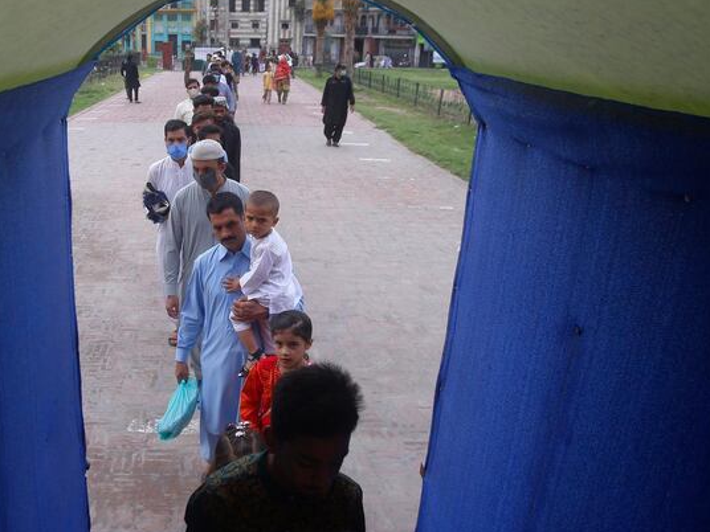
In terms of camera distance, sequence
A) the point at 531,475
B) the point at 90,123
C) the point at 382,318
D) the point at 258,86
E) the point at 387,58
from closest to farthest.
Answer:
1. the point at 531,475
2. the point at 382,318
3. the point at 90,123
4. the point at 258,86
5. the point at 387,58

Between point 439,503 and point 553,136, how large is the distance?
5.92 feet

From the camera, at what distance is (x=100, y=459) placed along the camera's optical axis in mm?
5157

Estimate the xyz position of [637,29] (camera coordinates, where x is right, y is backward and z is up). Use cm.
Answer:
(59, -170, 50)

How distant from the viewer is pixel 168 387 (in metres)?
6.23

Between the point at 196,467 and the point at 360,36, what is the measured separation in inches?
3113

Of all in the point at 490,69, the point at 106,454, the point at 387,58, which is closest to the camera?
the point at 490,69

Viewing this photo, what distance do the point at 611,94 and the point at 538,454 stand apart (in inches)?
44.1

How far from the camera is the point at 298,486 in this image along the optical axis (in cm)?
200

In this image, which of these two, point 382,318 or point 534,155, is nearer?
point 534,155

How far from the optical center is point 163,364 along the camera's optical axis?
6.66 meters

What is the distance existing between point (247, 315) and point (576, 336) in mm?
1962

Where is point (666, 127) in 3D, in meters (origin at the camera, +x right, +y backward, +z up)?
(0.72, -1.87, 0.32)

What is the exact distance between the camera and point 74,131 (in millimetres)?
20395

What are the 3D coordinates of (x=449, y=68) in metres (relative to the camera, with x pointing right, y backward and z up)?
(0.41, -3.46, 0.86)

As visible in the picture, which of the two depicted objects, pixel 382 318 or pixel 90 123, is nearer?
pixel 382 318

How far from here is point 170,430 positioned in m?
4.21

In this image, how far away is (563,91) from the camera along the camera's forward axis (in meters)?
2.37

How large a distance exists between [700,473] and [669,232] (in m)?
0.56

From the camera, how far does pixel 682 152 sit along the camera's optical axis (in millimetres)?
1831

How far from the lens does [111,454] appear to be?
5.24 m

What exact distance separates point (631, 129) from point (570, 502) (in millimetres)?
1065

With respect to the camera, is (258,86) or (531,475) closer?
(531,475)
